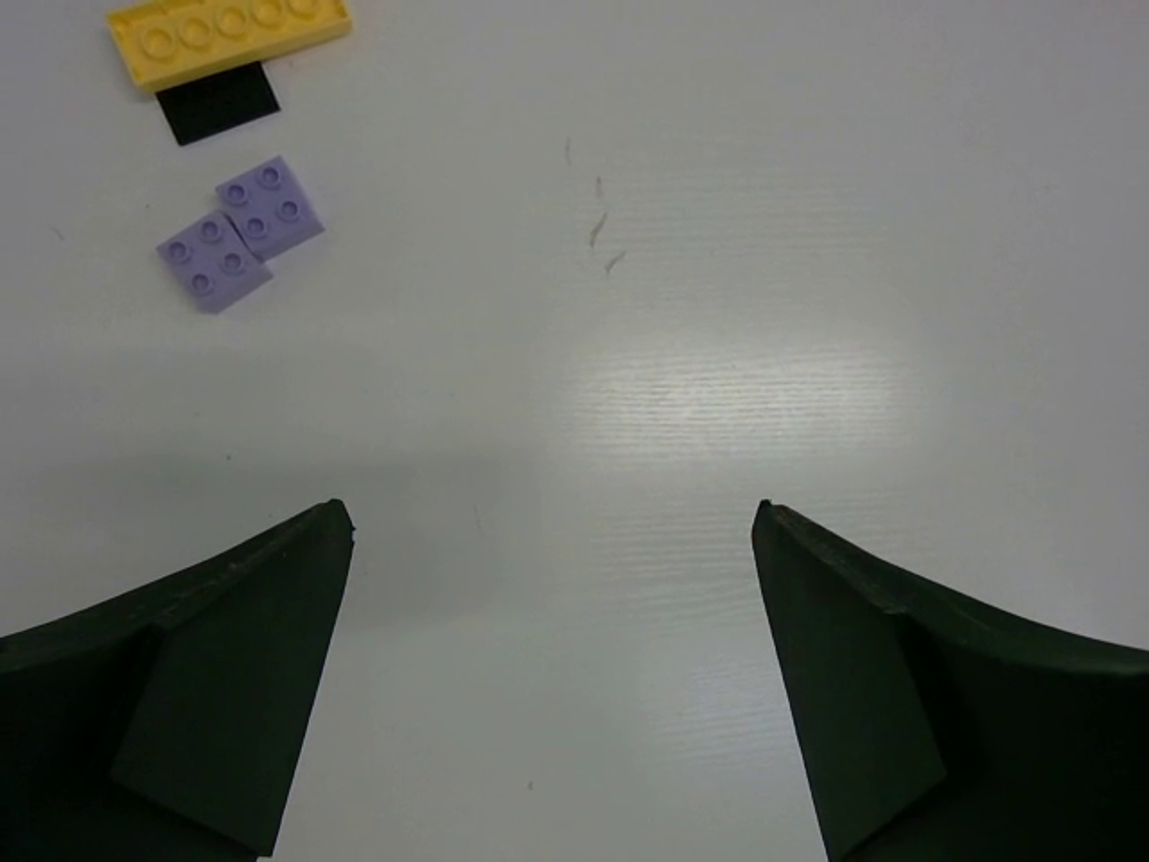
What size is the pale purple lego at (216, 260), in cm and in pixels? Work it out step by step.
Real size ≈ 3.0 cm
Edge pixels: (184, 284), (242, 242)
Size in the image = √((242 - 184)² + (284 - 242)²) = 72 px
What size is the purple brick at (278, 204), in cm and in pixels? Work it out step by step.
Real size ≈ 3.1 cm
Edge pixels: (238, 227), (302, 191)
Size in the image = √((302 - 238)² + (227 - 191)²) = 73 px
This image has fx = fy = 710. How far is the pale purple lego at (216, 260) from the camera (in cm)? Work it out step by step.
Depth = focal length · real size / size in the image = 710 · 3.0 / 72 = 29.6 cm
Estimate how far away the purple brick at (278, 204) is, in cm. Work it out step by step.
Depth = focal length · real size / size in the image = 710 · 3.1 / 73 = 30.2 cm
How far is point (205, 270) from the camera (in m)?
0.30
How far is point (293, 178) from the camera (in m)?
0.30
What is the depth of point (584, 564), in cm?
34.4
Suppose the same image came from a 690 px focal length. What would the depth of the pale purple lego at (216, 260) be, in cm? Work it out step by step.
Depth = focal length · real size / size in the image = 690 · 3.0 / 72 = 28.8 cm
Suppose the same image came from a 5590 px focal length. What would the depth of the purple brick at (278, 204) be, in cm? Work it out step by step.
Depth = focal length · real size / size in the image = 5590 · 3.1 / 73 = 237.4 cm
